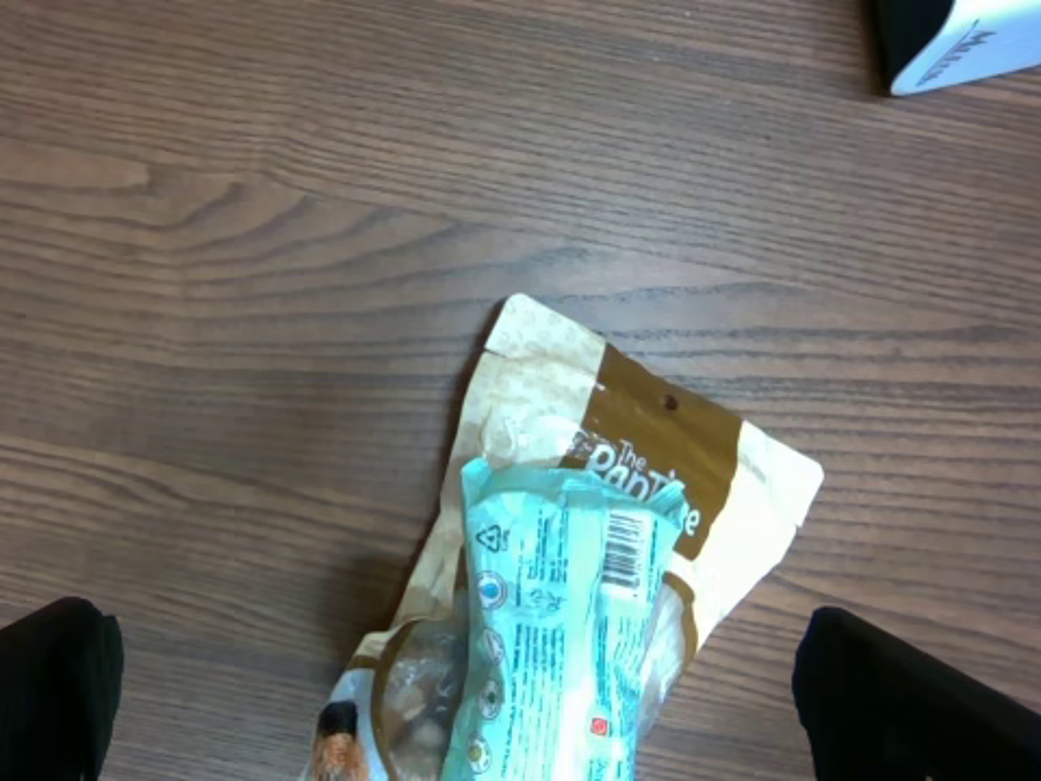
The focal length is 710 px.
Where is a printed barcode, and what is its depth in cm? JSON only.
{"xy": [627, 530], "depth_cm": 24.4}
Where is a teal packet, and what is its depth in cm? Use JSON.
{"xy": [569, 543], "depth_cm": 24.3}
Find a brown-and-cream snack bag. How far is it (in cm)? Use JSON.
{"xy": [569, 408], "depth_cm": 26.2}
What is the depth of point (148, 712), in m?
0.299
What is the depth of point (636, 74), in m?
0.296
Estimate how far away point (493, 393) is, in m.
0.264
